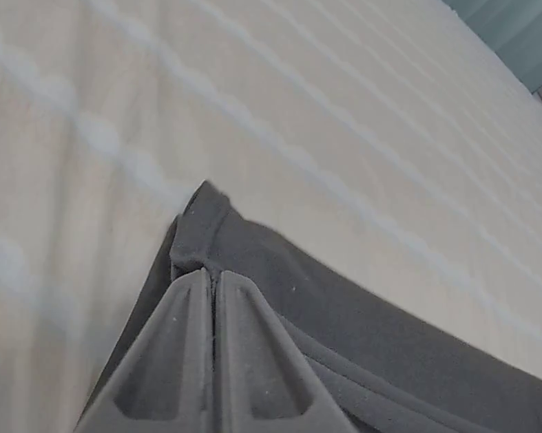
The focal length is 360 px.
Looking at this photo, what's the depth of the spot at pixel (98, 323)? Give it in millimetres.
About 134 millimetres.

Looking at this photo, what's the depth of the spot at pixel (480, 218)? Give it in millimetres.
About 371 millimetres.

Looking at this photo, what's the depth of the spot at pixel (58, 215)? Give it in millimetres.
About 136 millimetres.

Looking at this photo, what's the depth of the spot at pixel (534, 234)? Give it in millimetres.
About 468 millimetres.

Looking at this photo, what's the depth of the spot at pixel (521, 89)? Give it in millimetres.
About 1052 millimetres.

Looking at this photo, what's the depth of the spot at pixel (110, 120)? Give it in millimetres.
About 164 millimetres.

